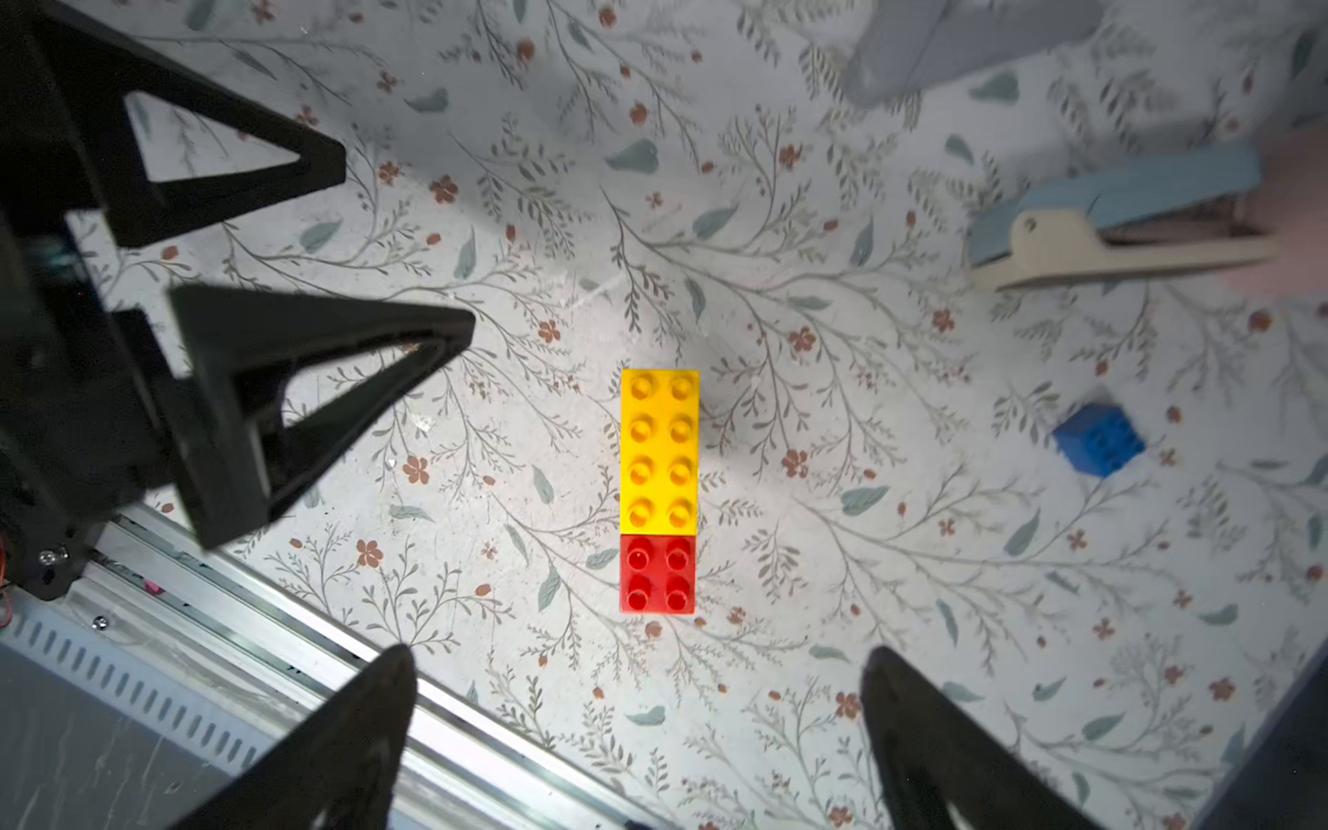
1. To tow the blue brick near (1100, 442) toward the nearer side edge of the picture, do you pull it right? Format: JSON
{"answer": "yes"}
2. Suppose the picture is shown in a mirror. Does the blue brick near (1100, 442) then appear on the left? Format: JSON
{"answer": "yes"}
